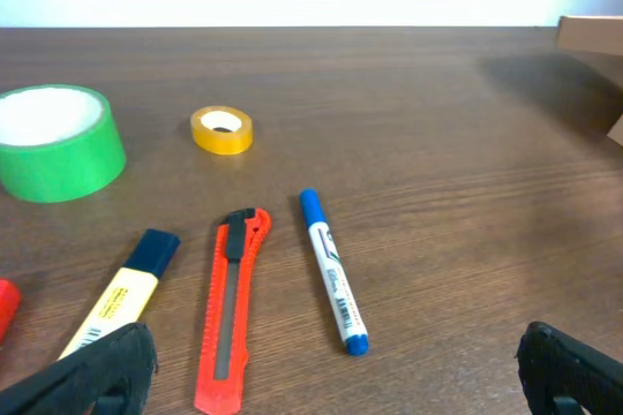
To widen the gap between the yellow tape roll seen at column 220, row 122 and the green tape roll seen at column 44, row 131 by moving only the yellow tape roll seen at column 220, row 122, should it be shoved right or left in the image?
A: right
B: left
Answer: A
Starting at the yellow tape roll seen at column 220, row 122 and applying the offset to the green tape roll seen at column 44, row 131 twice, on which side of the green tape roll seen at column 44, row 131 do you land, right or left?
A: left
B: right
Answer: A
